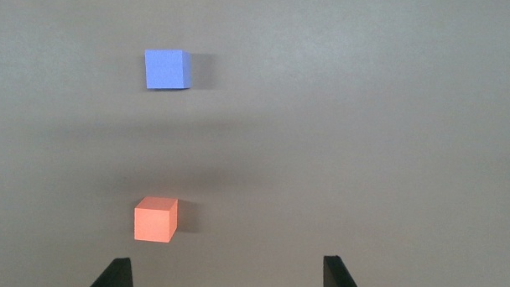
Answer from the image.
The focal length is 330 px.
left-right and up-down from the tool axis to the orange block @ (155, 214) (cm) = 15 to the left / 11 down
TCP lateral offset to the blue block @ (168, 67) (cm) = 11 to the left
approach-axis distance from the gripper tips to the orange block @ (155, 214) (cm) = 39
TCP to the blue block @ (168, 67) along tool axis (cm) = 37
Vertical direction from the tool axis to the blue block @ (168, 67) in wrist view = up
